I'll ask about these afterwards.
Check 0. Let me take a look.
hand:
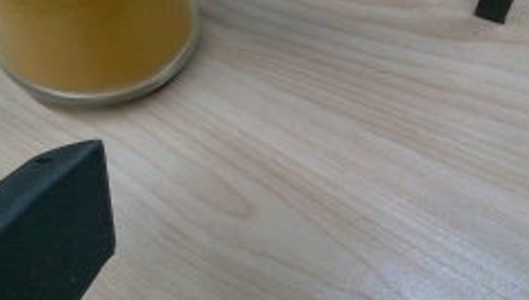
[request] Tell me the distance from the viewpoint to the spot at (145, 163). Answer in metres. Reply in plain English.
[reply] Depth: 0.128 m.
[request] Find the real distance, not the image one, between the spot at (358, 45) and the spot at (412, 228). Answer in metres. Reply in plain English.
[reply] Estimated: 0.067 m.
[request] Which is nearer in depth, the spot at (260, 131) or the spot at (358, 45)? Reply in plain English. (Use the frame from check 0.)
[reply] The spot at (260, 131) is nearer.
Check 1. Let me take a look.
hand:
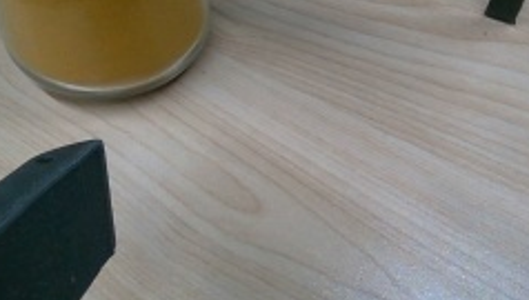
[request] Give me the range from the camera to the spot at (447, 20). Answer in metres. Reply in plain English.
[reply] The spot at (447, 20) sits about 0.162 m away.
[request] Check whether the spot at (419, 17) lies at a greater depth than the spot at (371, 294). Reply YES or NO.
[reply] YES
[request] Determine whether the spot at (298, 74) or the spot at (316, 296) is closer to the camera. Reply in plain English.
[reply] It looks like the spot at (316, 296) is nearer.
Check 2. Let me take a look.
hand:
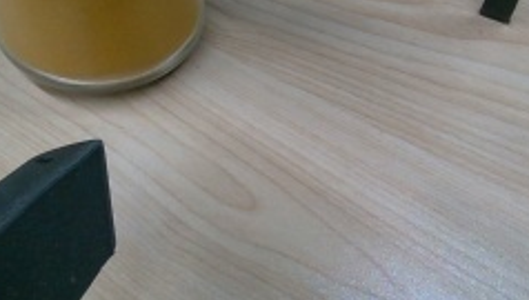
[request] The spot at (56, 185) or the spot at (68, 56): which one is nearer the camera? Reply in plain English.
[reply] Pretty sure it's the spot at (56, 185).
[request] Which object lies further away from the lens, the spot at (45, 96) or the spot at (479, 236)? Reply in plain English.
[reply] The spot at (45, 96) lies farther out.
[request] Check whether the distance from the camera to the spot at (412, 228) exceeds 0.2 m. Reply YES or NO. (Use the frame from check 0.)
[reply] NO
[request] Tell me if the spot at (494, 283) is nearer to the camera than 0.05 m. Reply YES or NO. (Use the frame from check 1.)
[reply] NO
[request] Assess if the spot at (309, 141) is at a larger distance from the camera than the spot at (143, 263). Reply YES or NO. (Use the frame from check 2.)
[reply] YES
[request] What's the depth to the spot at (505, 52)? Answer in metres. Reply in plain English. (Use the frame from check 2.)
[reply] 0.154 m or so.
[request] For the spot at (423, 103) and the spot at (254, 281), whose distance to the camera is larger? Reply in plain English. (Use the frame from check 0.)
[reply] The spot at (423, 103) is more distant.
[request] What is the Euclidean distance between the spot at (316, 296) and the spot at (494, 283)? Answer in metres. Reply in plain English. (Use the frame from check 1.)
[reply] Straight line: 0.040 m.
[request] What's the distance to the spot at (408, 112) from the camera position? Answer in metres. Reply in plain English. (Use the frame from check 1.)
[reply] It's roughly 0.137 m from the lens.
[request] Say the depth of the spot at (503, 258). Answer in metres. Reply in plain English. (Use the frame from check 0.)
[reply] That's 0.110 m.
